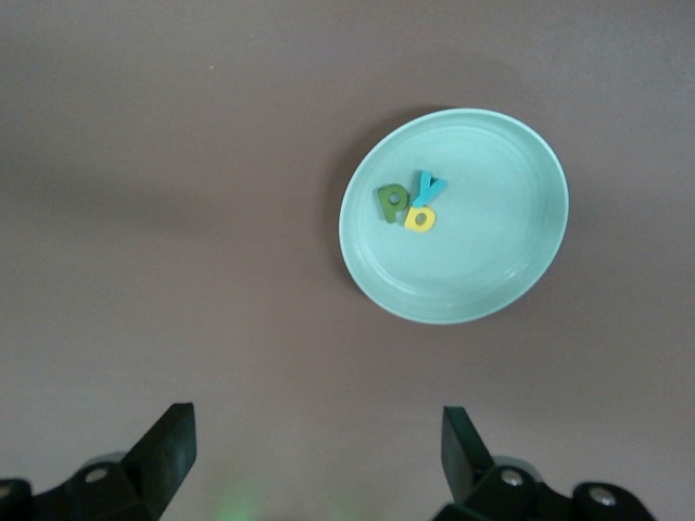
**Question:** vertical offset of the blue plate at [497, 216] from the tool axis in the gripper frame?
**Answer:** 75 millimeters up

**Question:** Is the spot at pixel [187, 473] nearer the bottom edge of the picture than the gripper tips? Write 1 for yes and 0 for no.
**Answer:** 1

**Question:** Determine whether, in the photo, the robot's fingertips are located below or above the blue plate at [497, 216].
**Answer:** below

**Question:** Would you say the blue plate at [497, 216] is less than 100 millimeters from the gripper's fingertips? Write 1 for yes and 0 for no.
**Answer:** 0

